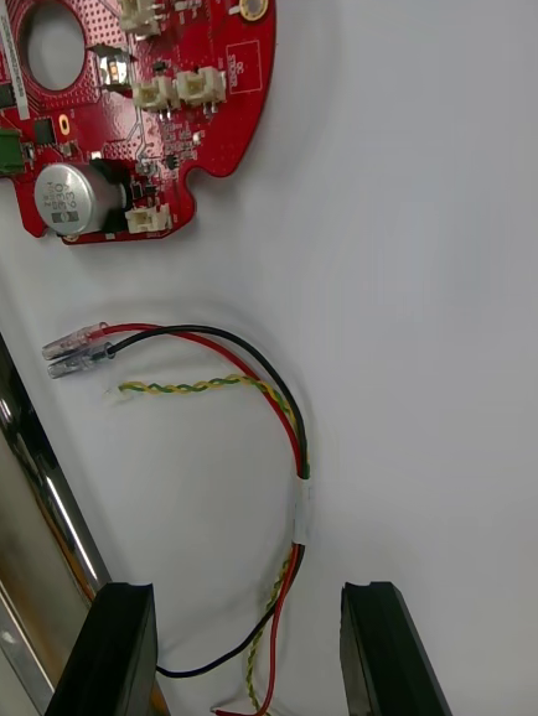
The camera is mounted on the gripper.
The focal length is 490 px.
**So how far is the point at (x=454, y=278) from the metal tray at (x=14, y=484), in cm?**
14

**In this picture, how far from the camera is the metal tray at (x=14, y=484), in cm?**
15

**Please tell me the depth of the round red circuit board at (x=123, y=88) as seen from the camera. [cm]**
11

**Is the point at (x=127, y=555) in excess of 10 centimetres from the lens? True or false?**
True

